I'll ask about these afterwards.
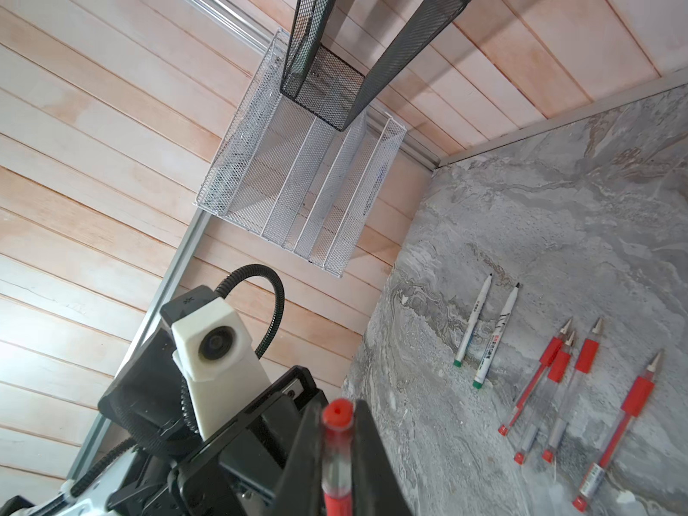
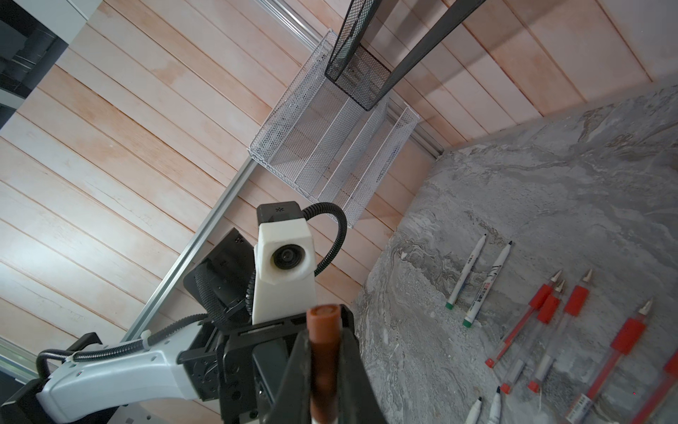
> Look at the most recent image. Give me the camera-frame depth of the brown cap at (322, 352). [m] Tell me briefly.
It's roughly 0.078 metres from the lens.
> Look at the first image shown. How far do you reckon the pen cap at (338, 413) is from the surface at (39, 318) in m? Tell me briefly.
Looks like 0.750 metres.
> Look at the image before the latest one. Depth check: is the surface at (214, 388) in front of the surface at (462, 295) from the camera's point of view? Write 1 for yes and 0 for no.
1
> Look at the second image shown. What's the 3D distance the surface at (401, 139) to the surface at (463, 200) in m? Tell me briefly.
Just about 0.212 metres.
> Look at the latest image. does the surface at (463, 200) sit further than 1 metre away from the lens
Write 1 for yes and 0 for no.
0
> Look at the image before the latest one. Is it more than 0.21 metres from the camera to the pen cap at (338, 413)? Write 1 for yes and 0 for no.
0
